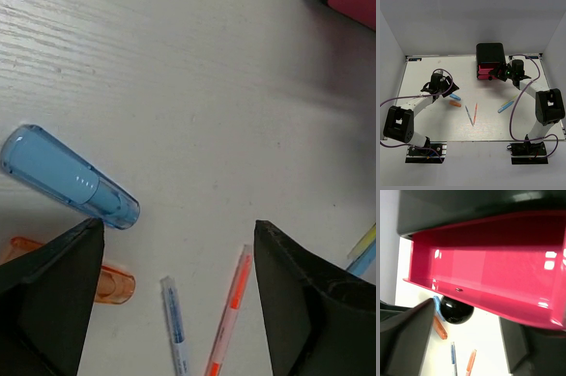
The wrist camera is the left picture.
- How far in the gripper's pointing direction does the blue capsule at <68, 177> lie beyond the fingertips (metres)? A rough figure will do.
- Estimated 0.05 m.
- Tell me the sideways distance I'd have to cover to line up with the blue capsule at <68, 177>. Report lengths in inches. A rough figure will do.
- Estimate: 2 in to the left.
